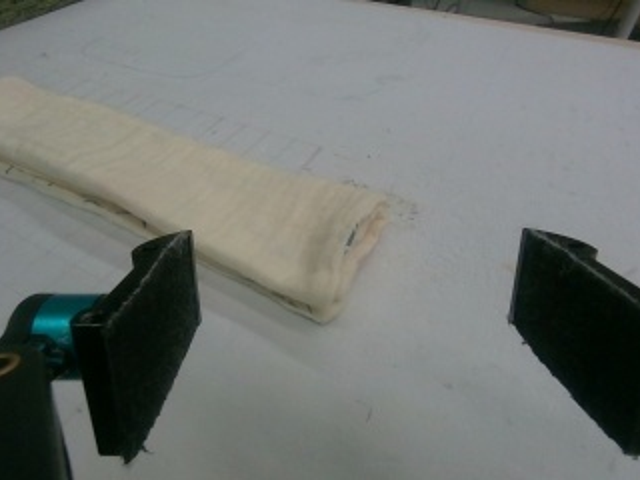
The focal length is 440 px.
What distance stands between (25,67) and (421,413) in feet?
1.371

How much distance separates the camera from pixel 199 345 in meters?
0.174

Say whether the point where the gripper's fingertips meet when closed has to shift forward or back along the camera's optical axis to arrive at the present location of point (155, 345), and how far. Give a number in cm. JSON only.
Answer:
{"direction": "back", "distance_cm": 3.1}

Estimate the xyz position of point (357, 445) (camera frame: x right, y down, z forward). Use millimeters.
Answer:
(12, 70, 147)

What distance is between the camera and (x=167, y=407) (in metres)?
0.156

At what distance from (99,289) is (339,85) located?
228 millimetres

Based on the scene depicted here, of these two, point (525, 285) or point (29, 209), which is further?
point (29, 209)

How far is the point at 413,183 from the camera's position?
24.7 cm

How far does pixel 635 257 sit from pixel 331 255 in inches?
5.76

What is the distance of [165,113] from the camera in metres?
0.306

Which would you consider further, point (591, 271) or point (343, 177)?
point (343, 177)

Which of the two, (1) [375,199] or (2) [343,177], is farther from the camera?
(2) [343,177]

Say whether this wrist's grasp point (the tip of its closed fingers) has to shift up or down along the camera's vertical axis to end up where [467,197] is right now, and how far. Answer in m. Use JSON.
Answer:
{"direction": "up", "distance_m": 0.032}

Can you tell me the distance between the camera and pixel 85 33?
1.376ft

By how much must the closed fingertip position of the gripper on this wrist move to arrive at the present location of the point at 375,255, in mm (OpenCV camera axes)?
(20, -1, 96)

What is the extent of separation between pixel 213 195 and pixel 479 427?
5.99 inches

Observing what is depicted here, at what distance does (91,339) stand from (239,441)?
0.099 m

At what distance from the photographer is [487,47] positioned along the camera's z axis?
0.380 metres

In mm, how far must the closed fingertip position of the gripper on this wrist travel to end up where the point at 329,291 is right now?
60

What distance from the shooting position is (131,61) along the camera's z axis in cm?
36.9

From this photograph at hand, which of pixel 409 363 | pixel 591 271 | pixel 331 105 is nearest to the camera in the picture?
pixel 591 271

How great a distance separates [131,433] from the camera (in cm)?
7.1

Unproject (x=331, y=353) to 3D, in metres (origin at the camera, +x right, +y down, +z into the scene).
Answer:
(0.004, 0.045, 0.172)

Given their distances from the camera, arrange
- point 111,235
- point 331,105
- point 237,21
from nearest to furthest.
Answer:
1. point 111,235
2. point 331,105
3. point 237,21

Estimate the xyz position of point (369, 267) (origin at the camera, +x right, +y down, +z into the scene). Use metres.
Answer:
(0.023, 0.013, 0.203)

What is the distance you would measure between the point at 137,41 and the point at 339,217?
1.065 feet

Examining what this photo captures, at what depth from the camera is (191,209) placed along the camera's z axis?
0.203 meters
